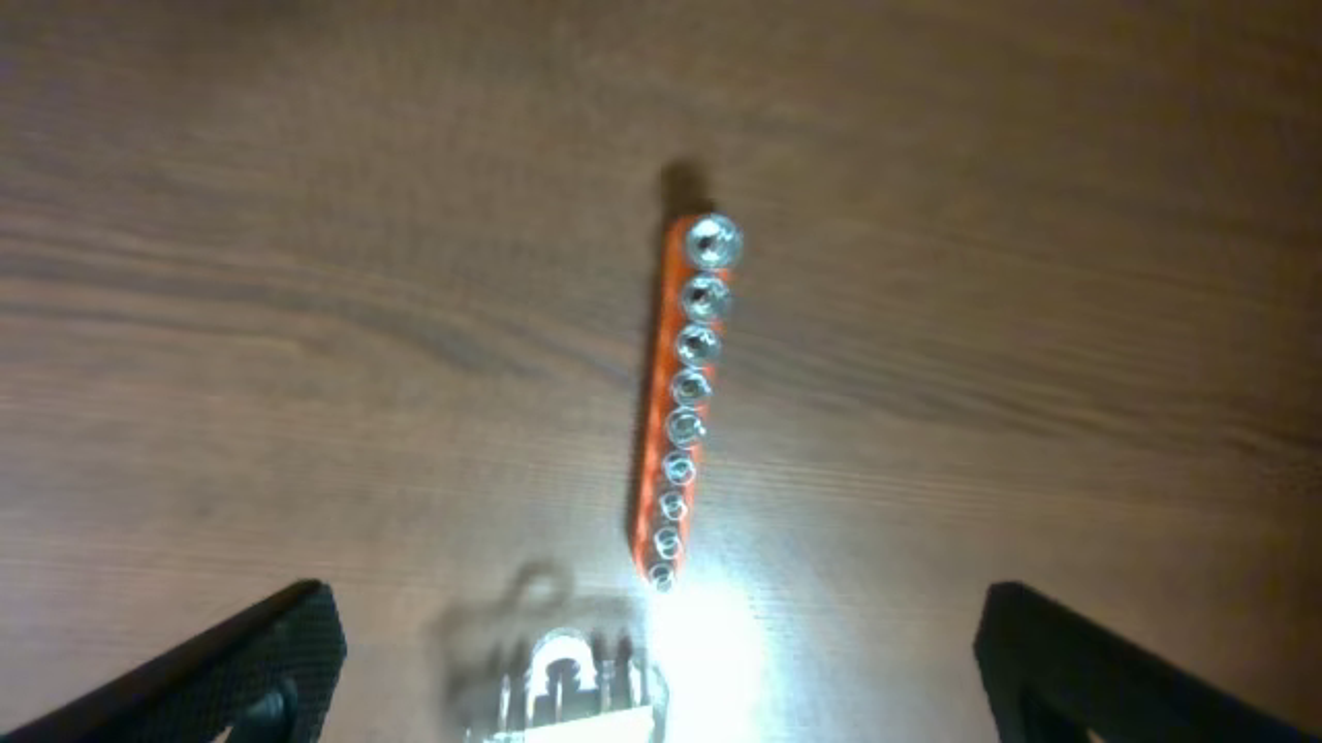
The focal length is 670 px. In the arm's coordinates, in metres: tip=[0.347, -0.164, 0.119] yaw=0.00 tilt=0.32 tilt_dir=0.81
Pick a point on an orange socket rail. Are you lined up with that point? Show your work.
Orange socket rail: pixel (705, 238)
Spot straight below the gripper: (567, 399)
Gap right in the picture ≈ 0.042 m
Gap up in the picture ≈ 0.052 m
Picture right, in the arm's axes = (cos(yaw), sin(yaw)) = (cos(0.00), sin(0.00)) = (1.000, 0.000)
Picture up, in the arm's axes = (-sin(yaw), cos(yaw)) = (0.000, 1.000)
Move = gap right · picture right + gap up · picture up = 0.042 · (1.000, 0.000) + 0.052 · (0.000, 1.000) = (0.042, 0.052) m
Target = tip + move = (0.347, -0.164) + (0.042, 0.052) = (0.389, -0.112) m
Length of the move = √(0.042² + 0.052²) = 0.067 m
Lined up (within 0.02 m)? 0.067 ≥ 0.02, so no
